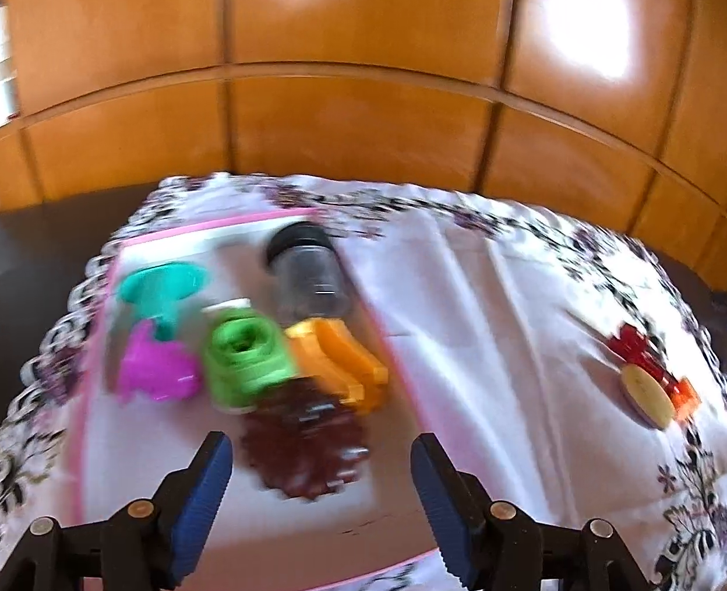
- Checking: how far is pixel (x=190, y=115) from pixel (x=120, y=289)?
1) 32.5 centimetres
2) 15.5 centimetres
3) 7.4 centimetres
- 1) 32.5 centimetres
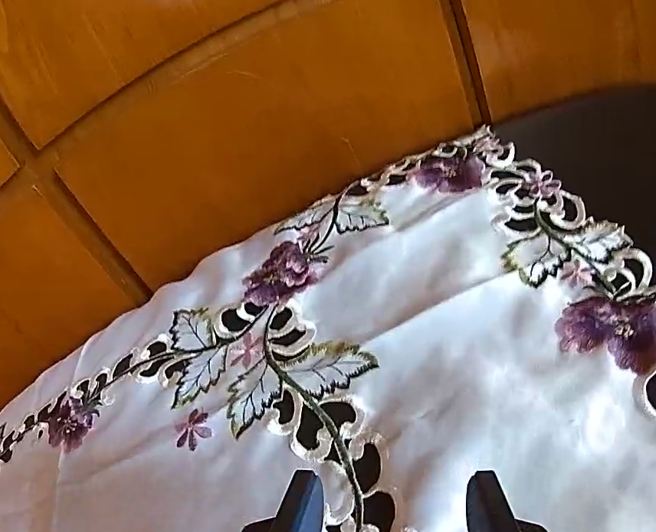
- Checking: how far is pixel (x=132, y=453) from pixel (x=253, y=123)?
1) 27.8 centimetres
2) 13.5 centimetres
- 1) 27.8 centimetres
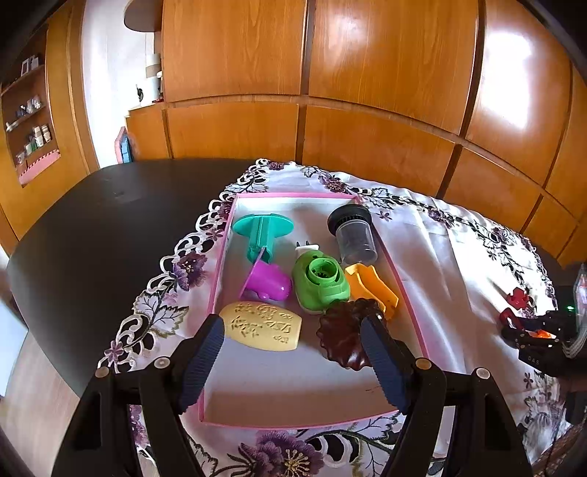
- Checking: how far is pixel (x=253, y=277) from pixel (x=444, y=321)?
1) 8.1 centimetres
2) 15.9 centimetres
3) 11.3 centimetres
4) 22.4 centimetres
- 4) 22.4 centimetres
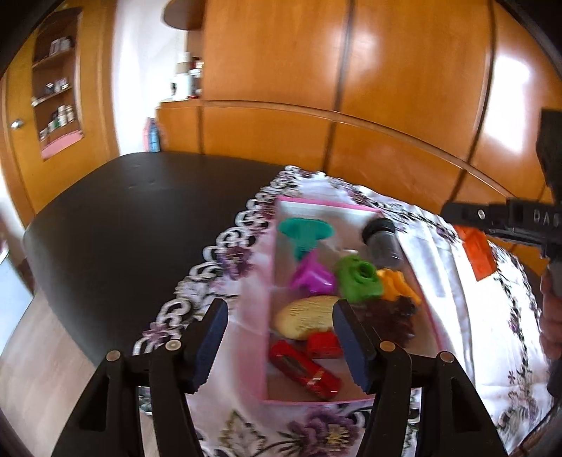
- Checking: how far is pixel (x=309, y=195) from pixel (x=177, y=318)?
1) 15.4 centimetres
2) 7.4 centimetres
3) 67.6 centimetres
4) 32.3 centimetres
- 4) 32.3 centimetres
